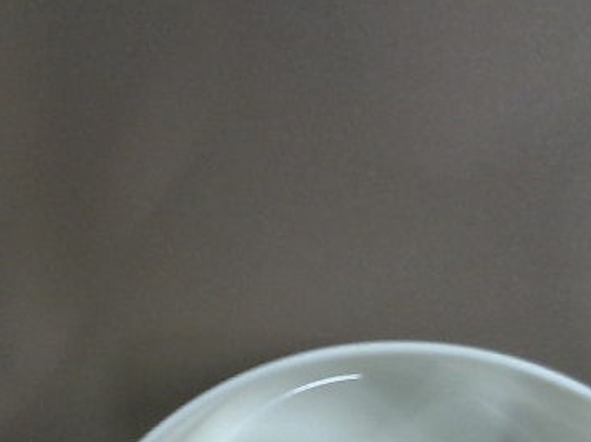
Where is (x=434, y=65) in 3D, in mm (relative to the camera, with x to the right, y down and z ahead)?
(29, -33, 167)

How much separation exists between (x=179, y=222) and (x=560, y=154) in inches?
3.27

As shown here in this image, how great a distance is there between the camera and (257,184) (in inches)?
6.48

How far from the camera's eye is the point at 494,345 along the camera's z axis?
0.555 feet

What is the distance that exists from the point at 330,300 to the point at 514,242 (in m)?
0.04

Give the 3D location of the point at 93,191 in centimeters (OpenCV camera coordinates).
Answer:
(-4.2, -0.6, 16.2)

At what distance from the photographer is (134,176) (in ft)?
0.53

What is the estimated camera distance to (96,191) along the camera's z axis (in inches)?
6.39

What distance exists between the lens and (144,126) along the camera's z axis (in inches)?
6.40

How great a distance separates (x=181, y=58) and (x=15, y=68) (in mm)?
34

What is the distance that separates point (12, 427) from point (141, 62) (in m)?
0.08

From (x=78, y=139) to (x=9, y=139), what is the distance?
14 mm

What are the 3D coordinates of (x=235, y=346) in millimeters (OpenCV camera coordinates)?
(-13, 27, 165)

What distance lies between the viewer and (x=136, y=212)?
0.16 metres

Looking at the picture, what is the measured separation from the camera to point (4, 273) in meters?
0.16

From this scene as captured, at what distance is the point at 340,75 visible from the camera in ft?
0.54

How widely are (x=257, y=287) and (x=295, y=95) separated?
4.1 cm

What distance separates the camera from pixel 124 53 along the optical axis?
16.2cm
